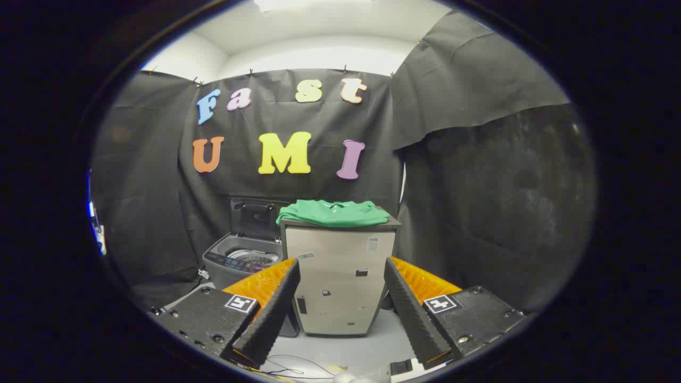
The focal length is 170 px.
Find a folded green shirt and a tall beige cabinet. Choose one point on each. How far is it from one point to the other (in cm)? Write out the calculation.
Folded green shirt: at (332, 213), depth ≈ 58.7 cm
Tall beige cabinet: at (338, 282), depth ≈ 54.3 cm
Difference in the image plane ≈ 29.3 cm
Depth difference = 58.7 − 54.3 = 4.4 cm
Distance = √(difference in the image plane² + depth difference²) = √(29.3² + 4.4²) = 29.6 cm
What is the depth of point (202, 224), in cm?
102.5
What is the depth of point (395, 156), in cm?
109.4
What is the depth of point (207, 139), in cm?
95.4
